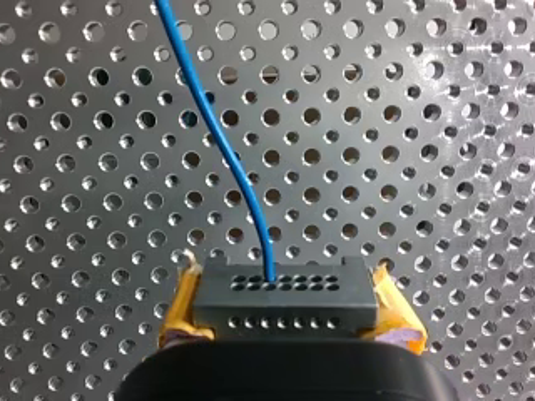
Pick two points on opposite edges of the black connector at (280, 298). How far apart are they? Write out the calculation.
Real size ≈ 4.0 cm
Edge pixels: (196, 298), (375, 298)
Size in the image = 375 − 196 = 179 px
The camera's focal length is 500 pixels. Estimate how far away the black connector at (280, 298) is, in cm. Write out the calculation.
Depth = focal length × real size / size in the image = 500 × 4.0 / 179 = 11.2 cm
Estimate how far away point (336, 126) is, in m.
0.250
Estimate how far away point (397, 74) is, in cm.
25.0
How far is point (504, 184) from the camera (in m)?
0.270
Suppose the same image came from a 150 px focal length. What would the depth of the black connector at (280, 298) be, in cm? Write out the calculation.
Depth = focal length × real size / size in the image = 150 × 4.0 / 179 = 3.4 cm
